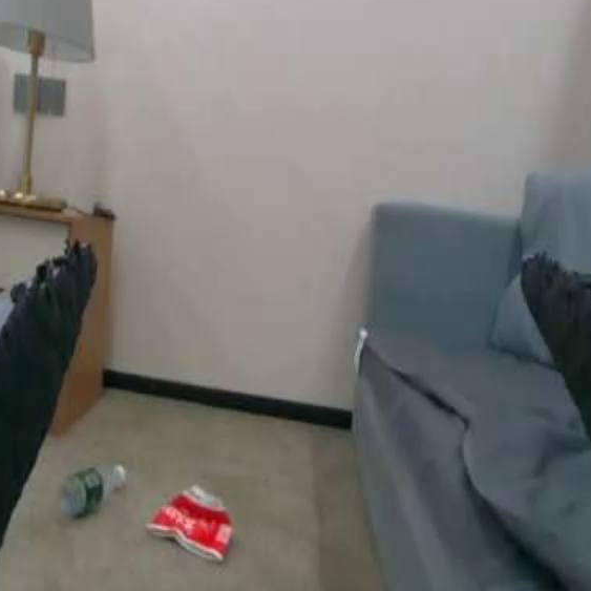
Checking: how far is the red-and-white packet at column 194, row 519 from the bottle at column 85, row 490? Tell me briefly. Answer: They're about 8.9 in apart.
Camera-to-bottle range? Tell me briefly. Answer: Roughly 40.7 in.
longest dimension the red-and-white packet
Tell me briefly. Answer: It's about 5.9 in long.
